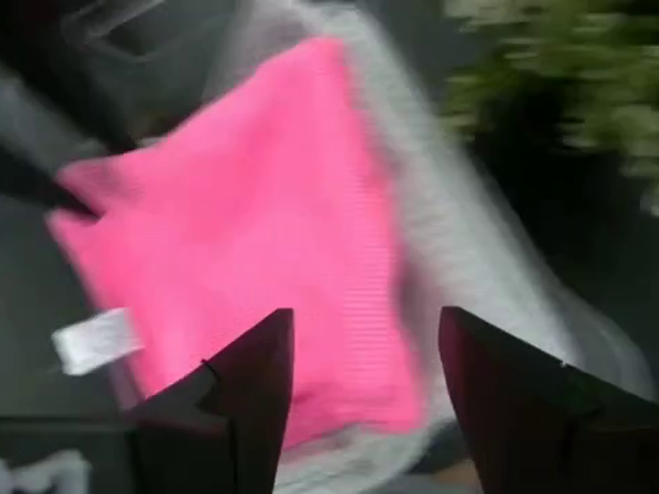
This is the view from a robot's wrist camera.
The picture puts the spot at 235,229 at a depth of 18.6 centimetres.
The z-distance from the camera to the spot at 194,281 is 19.0 centimetres.
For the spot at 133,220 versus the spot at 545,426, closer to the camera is the spot at 545,426.
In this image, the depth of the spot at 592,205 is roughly 24.9 centimetres.
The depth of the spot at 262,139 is 17.9 centimetres.
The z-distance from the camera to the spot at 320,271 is 17.3 centimetres.
